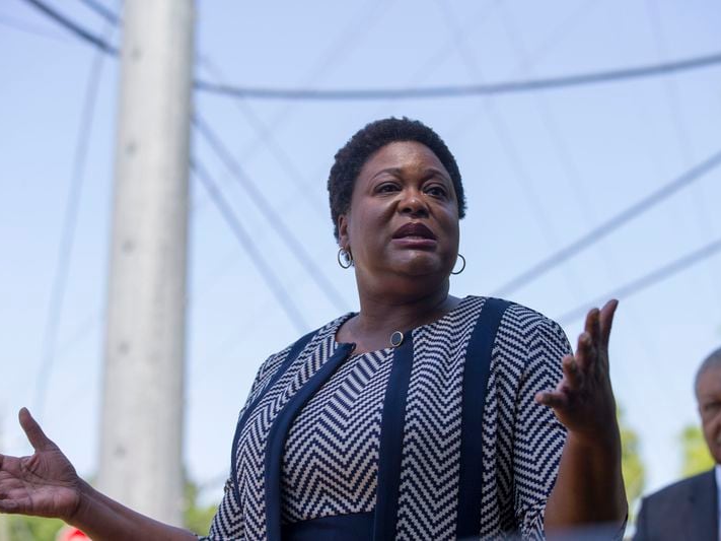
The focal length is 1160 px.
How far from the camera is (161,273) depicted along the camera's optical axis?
14.8ft

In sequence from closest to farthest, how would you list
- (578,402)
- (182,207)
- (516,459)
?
(578,402), (516,459), (182,207)

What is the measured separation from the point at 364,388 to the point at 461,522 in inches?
14.6

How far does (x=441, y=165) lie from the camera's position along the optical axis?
2.70 metres

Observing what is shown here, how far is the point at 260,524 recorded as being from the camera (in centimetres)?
242

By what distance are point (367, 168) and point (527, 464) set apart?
34.7 inches

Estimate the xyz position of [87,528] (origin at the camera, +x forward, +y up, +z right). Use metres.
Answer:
(2.56, -0.57, -0.60)

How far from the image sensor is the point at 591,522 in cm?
194

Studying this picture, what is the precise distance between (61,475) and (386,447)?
785 millimetres

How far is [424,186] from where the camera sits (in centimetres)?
263

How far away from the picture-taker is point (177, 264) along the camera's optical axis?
459cm

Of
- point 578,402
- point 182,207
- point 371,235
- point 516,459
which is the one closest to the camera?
point 578,402

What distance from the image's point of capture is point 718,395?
4.15 meters

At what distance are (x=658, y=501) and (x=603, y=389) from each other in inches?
93.6

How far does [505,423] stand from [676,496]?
2.05 m

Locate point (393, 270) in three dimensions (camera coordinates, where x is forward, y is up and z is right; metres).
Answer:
(2.57, 0.00, 0.07)

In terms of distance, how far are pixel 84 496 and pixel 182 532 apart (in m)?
0.27

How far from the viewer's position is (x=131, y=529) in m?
2.63

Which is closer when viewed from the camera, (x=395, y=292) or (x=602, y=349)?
(x=602, y=349)

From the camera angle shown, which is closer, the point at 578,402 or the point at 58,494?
the point at 578,402

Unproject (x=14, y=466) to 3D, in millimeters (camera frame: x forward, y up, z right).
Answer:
(2491, -419, -740)

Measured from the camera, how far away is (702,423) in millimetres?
4234

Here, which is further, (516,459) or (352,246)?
(352,246)
